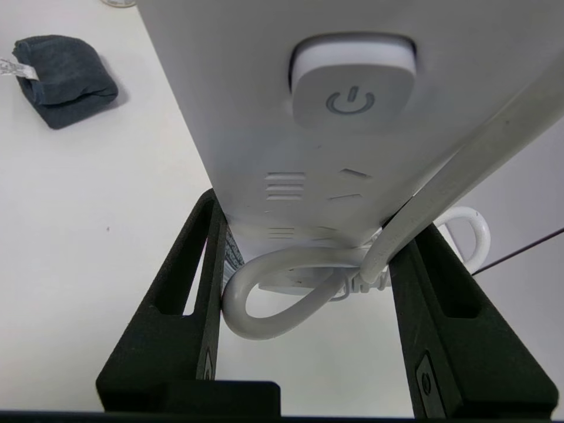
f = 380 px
Between pixel (x=235, y=144) and pixel (x=56, y=117), the one that lies farther from the camera is pixel (x=56, y=117).
The camera is separated from pixel (x=45, y=274) by 35.2 cm.
In camera coordinates, pixel (x=309, y=402) has a depth of 35.5 cm.
The camera is separated from pixel (x=423, y=351) by 8.8 cm.
